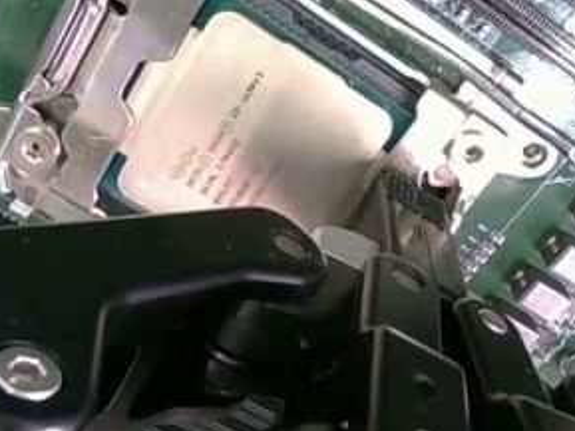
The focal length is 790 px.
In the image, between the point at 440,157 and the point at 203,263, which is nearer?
the point at 203,263

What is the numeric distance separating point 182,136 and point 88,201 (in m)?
0.025

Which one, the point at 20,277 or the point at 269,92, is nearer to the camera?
the point at 20,277

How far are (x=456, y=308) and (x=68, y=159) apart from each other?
0.079 meters

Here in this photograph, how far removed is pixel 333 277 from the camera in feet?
0.394

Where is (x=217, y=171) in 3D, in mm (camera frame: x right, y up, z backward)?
(-13, 8, -151)

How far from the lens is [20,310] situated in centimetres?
8.0

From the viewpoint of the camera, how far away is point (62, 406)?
7.2cm

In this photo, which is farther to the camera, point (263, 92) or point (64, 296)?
point (263, 92)

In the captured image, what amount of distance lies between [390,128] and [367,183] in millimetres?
11

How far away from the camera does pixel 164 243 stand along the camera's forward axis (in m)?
0.101

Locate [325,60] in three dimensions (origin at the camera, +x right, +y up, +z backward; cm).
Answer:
(0.7, 2.8, -14.4)

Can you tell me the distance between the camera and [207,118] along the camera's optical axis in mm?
147

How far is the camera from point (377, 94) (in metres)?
0.147

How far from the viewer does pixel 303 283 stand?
11.0 centimetres

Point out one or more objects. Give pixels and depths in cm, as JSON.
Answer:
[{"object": "silver cpu cover", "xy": [102, 26], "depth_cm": 14.2}]

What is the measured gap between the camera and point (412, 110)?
148 millimetres

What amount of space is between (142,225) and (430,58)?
0.226 feet
